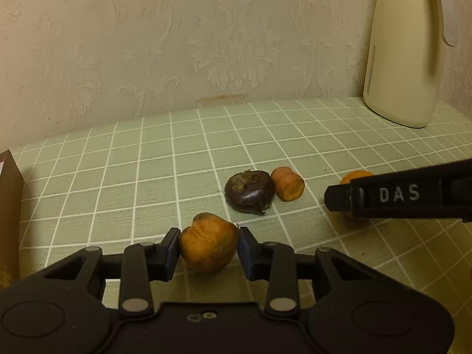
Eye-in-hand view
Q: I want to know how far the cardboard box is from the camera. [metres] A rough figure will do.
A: 0.15
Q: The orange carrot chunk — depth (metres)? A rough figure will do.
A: 0.13
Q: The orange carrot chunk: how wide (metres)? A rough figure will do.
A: 0.03
